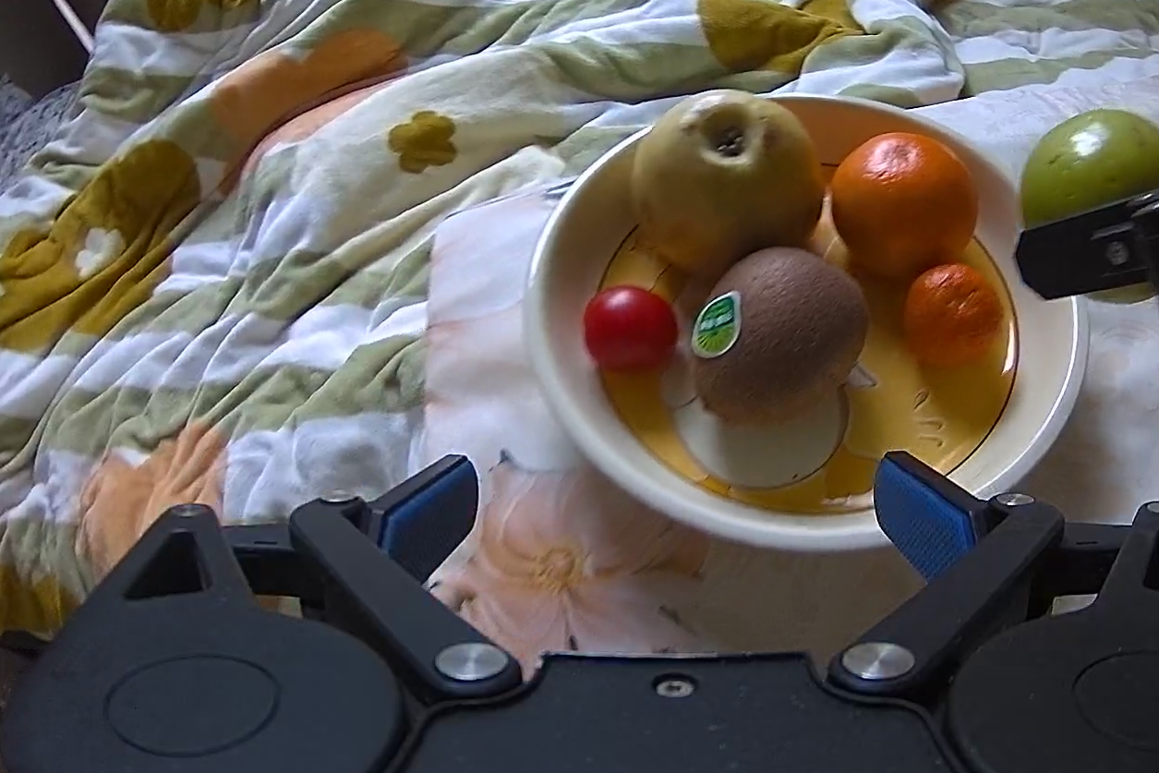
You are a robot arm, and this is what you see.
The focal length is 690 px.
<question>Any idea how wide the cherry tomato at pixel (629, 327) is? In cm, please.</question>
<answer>3.2 cm</answer>
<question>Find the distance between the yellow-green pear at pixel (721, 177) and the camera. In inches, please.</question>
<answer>8.8 in</answer>
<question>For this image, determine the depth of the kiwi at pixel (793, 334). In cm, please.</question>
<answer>20.1 cm</answer>
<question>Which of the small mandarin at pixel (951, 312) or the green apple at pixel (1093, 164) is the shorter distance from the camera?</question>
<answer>the green apple</answer>
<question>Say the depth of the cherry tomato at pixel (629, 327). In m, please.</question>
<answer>0.226 m</answer>
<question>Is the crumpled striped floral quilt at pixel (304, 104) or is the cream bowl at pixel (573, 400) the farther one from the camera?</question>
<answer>the crumpled striped floral quilt</answer>
